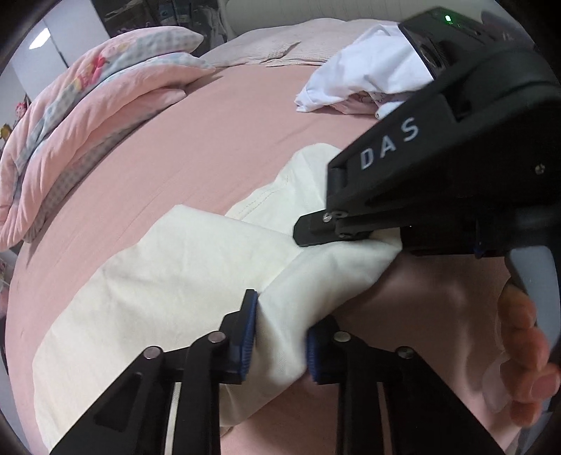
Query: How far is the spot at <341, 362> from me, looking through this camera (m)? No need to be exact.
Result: 0.07 m
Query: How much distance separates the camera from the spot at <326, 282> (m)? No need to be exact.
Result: 0.09 m
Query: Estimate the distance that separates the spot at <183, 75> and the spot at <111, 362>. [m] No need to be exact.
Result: 0.59 m
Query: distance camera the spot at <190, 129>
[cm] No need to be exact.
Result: 28 cm
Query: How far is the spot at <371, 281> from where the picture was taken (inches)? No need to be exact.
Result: 4 in
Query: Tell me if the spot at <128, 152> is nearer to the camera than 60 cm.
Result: yes
